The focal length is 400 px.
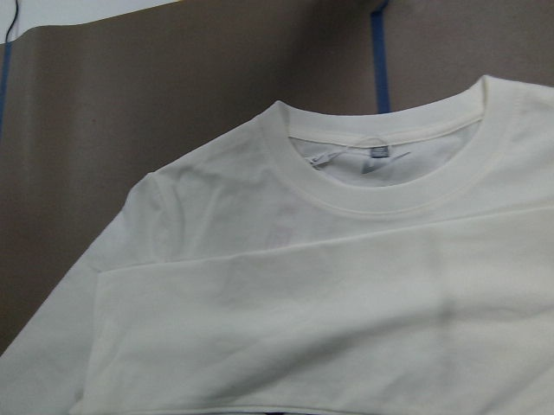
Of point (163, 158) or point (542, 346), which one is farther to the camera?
point (163, 158)

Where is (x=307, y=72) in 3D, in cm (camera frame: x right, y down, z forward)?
(2.6, -11.8, 35.2)

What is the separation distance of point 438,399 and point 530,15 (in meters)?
0.300

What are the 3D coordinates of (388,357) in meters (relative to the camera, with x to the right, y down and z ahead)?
(0.079, 0.108, 0.286)

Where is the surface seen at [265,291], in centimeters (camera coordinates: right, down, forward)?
(-1.0, 6.9, 32.0)

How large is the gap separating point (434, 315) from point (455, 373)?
40mm

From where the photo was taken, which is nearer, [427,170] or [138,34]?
[427,170]

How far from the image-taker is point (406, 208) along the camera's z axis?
12.12 inches

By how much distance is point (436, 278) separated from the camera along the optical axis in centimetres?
29.1

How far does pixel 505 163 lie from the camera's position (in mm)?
297

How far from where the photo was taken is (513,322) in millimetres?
273

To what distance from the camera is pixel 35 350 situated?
36.0cm

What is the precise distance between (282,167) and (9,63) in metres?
0.342

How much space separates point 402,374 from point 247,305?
0.413 ft

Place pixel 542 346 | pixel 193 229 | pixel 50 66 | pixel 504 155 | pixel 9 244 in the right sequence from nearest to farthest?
pixel 542 346, pixel 504 155, pixel 193 229, pixel 9 244, pixel 50 66

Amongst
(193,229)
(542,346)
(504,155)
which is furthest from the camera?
(193,229)

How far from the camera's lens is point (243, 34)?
0.376 metres

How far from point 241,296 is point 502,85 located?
0.264 m

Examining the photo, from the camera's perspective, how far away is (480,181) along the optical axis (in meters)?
0.299

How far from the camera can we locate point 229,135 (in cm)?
35.7

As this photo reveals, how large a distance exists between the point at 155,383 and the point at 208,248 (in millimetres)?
117

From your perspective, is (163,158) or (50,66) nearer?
(163,158)

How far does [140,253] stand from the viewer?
13.96 inches
